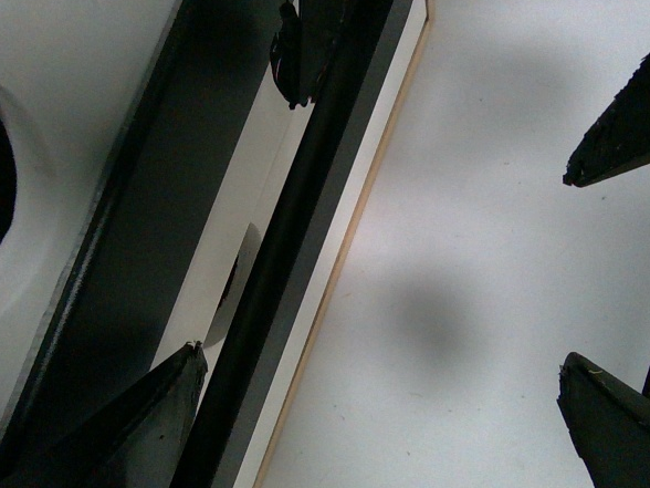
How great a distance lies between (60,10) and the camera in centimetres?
6.5

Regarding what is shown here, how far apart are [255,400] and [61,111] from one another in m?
0.063

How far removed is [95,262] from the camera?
3.05 inches

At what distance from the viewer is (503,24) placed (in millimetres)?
240

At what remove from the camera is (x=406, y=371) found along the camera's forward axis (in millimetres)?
220

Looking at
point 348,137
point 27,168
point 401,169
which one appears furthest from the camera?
point 401,169

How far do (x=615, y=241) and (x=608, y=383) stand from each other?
150 millimetres

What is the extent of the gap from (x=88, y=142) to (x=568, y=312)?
20.9 cm

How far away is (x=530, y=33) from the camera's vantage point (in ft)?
0.772

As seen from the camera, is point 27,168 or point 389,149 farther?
point 389,149

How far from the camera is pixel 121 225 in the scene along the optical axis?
8.0 cm

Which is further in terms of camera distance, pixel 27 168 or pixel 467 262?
pixel 467 262

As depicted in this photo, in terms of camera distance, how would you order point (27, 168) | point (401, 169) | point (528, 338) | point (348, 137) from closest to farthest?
1. point (27, 168)
2. point (348, 137)
3. point (528, 338)
4. point (401, 169)

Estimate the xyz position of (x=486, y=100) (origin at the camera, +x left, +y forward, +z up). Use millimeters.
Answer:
(-87, 235, 77)

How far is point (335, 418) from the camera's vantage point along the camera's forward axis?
0.735ft

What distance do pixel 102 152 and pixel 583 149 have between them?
4.24 inches

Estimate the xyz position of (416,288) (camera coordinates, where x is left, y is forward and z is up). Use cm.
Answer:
(-4.7, 22.6, -2.3)

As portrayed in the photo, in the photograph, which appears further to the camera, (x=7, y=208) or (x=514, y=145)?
(x=514, y=145)

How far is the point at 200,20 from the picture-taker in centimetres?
8.4

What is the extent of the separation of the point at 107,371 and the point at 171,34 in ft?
0.217

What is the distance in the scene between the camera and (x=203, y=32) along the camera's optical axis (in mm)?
86

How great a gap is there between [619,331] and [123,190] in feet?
0.705

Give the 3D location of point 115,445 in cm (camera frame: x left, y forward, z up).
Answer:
(3.3, 6.8, -3.1)
